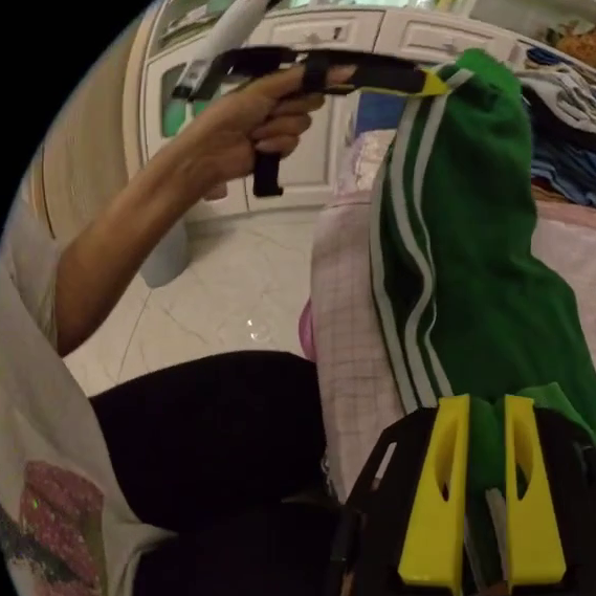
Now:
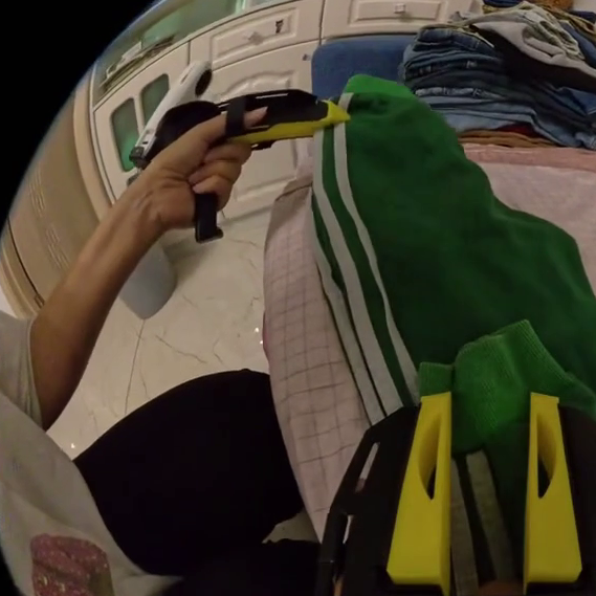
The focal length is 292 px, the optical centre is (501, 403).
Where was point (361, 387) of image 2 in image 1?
[400, 380]
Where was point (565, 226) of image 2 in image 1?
[566, 278]
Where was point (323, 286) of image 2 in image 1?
[370, 296]
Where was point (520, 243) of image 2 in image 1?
[531, 289]
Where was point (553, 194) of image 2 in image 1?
[561, 247]
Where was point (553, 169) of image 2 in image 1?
[563, 223]
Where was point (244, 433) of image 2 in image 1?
[290, 403]
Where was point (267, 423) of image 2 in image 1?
[310, 399]
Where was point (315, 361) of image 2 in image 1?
[360, 356]
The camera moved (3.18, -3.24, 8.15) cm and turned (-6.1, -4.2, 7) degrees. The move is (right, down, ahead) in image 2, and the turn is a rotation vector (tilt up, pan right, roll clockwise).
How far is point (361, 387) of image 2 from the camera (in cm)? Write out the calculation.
Match in image 1: (400, 380)
Lens distortion: too large to triangulate
Depth ≈ 24.8 cm
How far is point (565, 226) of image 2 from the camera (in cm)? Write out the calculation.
Match in image 1: (566, 278)
Lens distortion: too large to triangulate
Depth ≈ 45.0 cm
